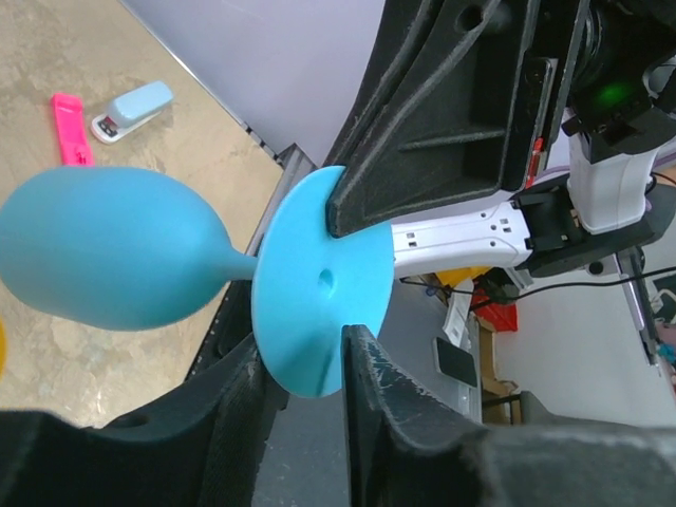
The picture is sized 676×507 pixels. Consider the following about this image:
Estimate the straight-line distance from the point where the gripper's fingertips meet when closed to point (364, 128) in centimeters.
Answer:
6.9

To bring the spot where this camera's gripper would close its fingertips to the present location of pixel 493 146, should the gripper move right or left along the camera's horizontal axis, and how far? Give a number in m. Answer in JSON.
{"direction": "right", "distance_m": 0.067}

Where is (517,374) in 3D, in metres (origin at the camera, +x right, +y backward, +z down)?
(1.080, -2.718, 0.729)

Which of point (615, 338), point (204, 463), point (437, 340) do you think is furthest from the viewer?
point (615, 338)

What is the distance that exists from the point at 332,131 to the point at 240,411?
66.4 cm

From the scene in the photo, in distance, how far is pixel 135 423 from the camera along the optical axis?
0.070 meters

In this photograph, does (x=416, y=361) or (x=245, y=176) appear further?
(x=416, y=361)

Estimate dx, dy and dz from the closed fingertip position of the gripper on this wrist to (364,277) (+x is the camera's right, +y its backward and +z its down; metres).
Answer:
(0.017, -0.013, -0.018)

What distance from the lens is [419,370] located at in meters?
0.771

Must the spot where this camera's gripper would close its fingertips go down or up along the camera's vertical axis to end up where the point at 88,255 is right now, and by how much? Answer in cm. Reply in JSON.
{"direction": "up", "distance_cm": 2.6}

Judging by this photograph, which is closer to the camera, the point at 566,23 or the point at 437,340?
the point at 566,23

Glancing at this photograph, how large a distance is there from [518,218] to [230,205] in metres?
0.351

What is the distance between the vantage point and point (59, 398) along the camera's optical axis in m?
0.360

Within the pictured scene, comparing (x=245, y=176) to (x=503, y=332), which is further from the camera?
(x=503, y=332)

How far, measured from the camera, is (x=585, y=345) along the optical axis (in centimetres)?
253.9

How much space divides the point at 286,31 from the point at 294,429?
511 millimetres

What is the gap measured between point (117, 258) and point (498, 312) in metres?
3.000

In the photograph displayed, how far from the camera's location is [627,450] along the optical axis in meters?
0.032

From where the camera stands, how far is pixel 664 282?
8.861 ft

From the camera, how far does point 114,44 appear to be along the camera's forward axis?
54.6cm

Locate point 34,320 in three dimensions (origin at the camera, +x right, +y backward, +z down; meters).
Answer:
(-0.248, -0.367, 0.055)

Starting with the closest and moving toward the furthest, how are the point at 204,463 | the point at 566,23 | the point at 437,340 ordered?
the point at 204,463 → the point at 566,23 → the point at 437,340

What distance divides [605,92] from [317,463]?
46.7cm

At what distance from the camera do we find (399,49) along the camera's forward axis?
155 mm

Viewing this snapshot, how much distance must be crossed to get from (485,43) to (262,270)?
0.382 ft

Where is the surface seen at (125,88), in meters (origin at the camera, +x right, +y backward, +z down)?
(-0.250, -0.531, -0.194)

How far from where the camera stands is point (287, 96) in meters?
0.684
